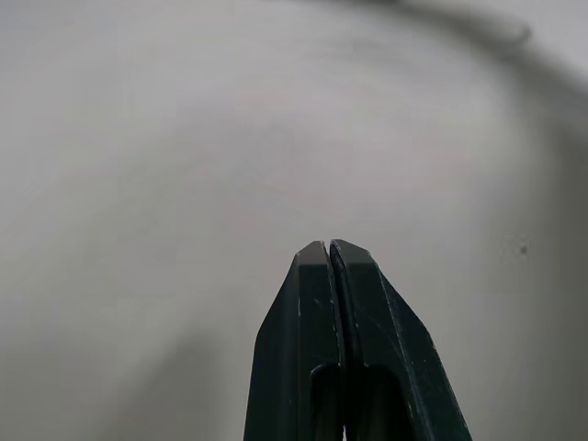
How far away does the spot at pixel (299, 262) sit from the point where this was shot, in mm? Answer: 78
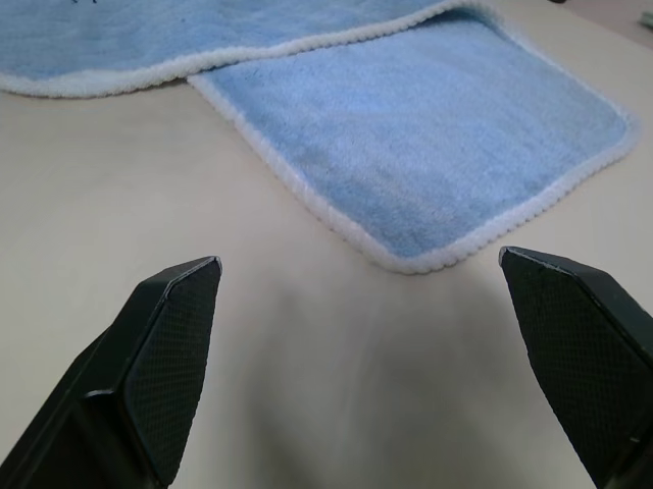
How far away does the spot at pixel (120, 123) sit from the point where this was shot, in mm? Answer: 186
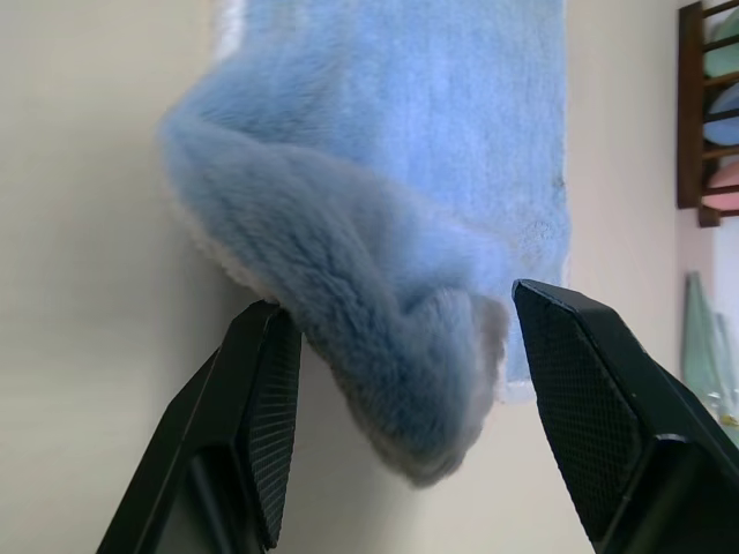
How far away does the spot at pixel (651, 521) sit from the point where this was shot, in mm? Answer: 61
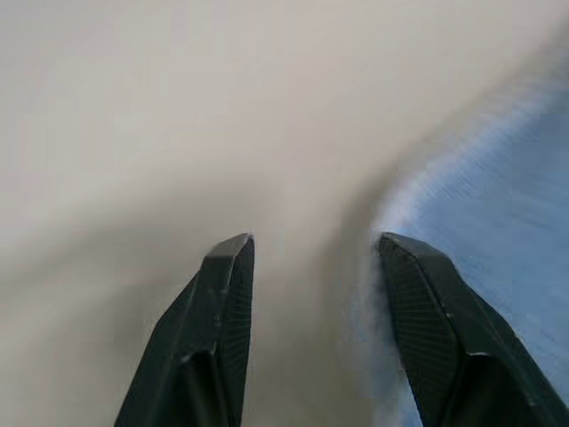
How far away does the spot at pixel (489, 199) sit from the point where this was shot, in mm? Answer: 107
